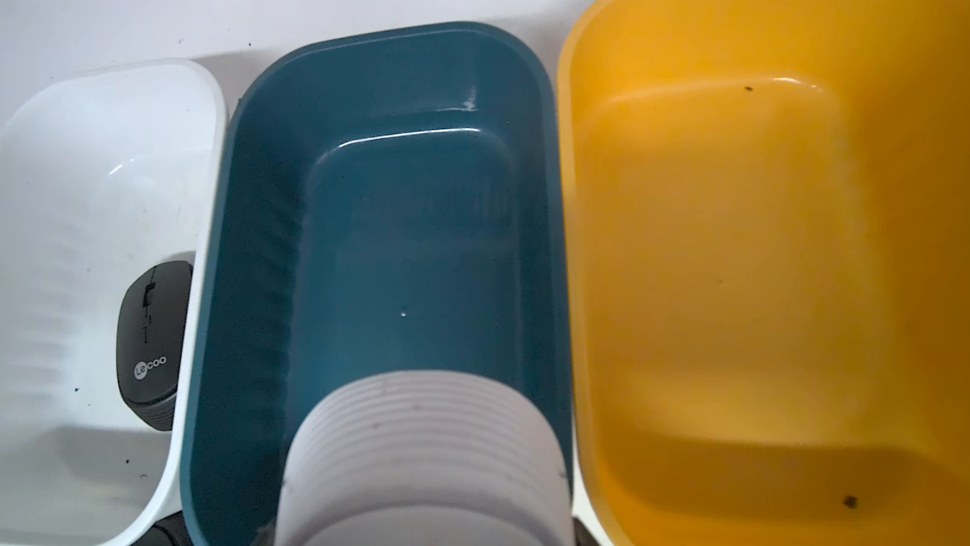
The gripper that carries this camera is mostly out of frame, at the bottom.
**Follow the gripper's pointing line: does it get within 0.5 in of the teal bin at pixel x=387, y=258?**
No

